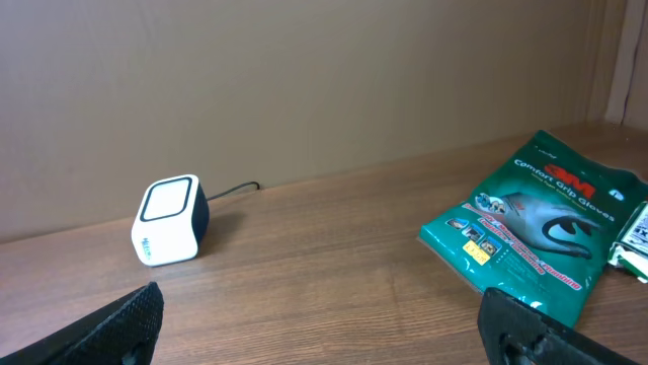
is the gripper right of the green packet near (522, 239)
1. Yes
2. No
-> 2
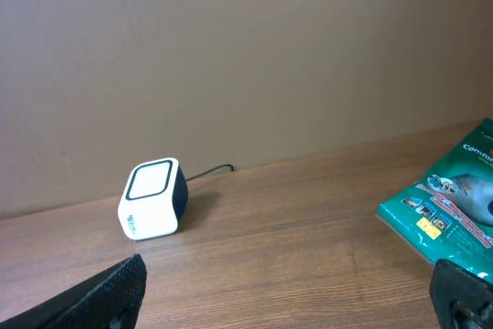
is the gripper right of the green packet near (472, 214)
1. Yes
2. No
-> 2
